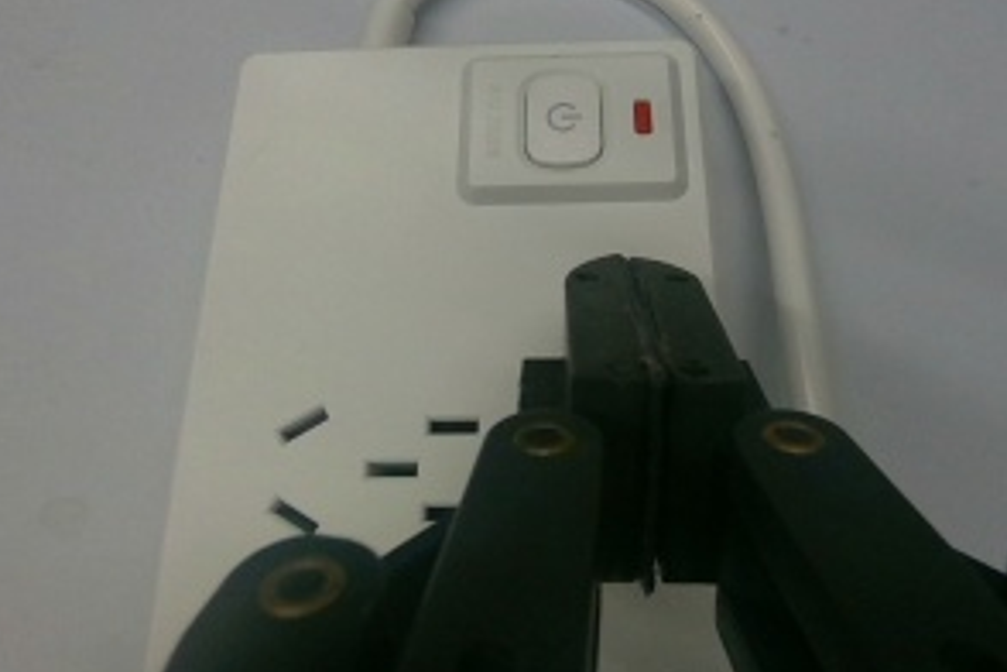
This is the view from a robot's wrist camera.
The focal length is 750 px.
Work out how far the power button is from the camera's viewpoint. Answer in cm. Roughly is fine. Don't use digits.
thirteen centimetres
